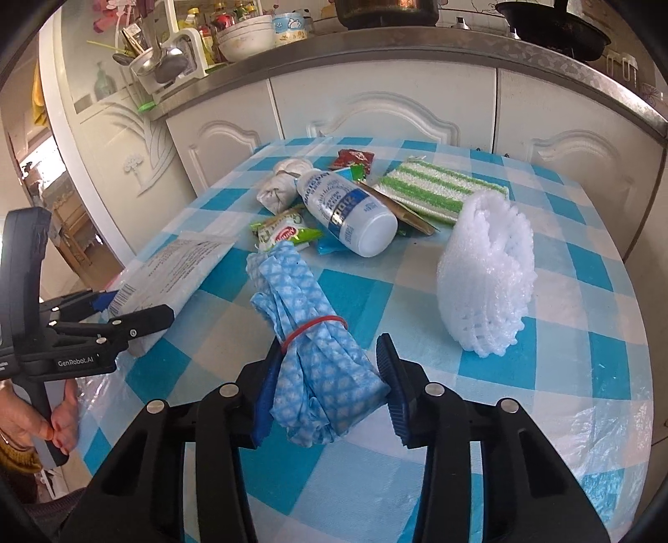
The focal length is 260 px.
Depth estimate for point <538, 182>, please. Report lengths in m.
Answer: 0.269 meters.
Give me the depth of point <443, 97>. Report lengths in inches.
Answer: 12.4 inches.
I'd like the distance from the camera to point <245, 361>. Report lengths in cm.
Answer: 15.7 centimeters.
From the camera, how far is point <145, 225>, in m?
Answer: 0.652 meters.
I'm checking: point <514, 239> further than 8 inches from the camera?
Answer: No.
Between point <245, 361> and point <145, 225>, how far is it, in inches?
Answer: 30.6 inches.
